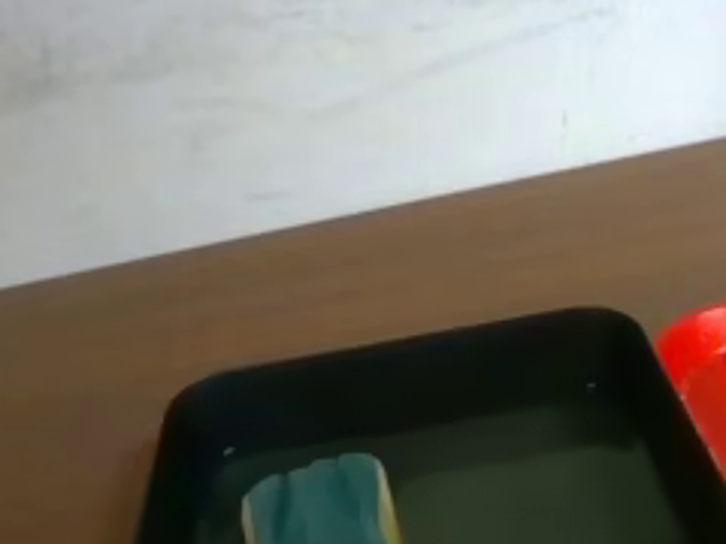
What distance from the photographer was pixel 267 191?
61.9 centimetres

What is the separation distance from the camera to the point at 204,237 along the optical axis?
629mm

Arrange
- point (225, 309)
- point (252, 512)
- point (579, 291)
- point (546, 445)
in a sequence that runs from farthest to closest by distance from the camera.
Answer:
1. point (225, 309)
2. point (579, 291)
3. point (546, 445)
4. point (252, 512)

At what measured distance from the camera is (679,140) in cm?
62.4

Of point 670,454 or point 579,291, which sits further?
point 579,291

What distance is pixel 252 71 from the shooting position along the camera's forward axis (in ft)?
1.919

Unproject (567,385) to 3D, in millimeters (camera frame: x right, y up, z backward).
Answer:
(83, -47, -400)

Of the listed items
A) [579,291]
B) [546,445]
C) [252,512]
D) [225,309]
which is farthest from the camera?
[225,309]

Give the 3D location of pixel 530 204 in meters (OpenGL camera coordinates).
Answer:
(0.101, 0.040, -0.594)

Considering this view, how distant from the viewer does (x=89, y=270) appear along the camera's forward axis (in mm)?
634

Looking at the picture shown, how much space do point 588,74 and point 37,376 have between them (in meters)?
0.364

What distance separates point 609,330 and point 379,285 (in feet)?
0.571

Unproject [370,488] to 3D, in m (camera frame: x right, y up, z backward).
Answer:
(0.003, -0.075, -0.338)

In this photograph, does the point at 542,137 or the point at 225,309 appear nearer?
the point at 225,309

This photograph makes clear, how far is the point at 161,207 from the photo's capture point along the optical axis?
61.8 cm

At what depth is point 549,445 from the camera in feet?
1.242

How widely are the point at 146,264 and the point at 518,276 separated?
0.800 ft

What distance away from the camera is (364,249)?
22.93 inches

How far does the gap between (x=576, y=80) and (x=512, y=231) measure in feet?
0.358

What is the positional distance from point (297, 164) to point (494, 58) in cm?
13.4

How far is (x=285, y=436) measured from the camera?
0.407 m

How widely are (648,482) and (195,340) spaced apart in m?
0.262

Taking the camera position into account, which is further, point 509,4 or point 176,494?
point 509,4
